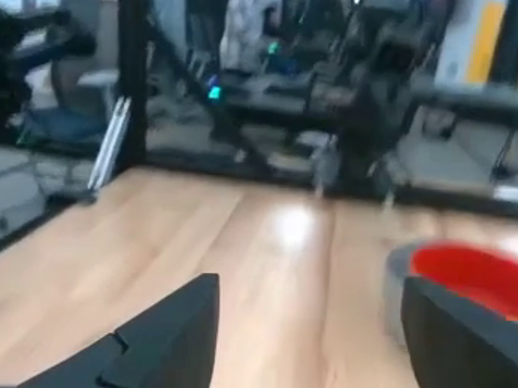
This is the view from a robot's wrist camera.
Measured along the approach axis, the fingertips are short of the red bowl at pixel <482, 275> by 30.3 cm.
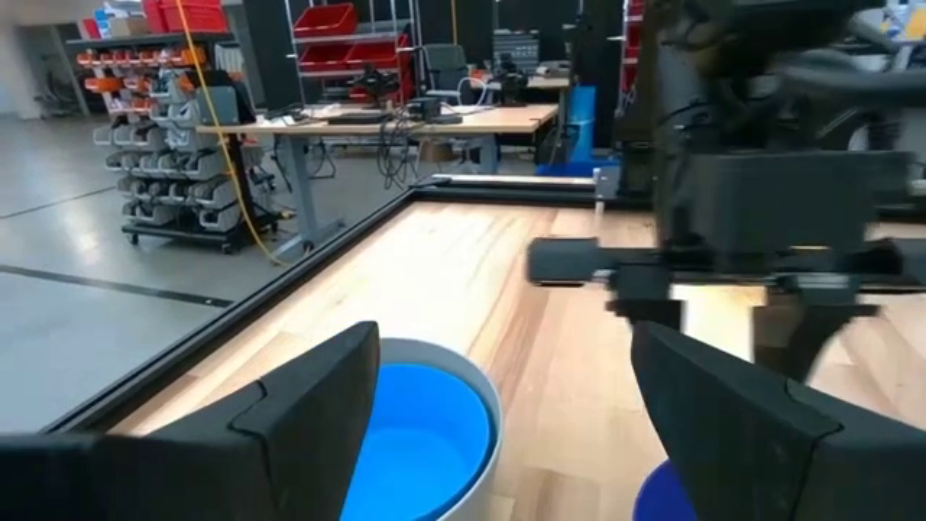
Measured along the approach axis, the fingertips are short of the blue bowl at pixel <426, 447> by 14.0 cm.
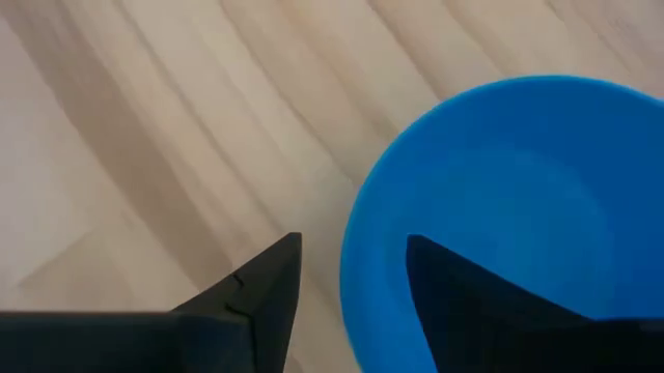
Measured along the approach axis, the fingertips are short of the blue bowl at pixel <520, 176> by 3.8 cm.
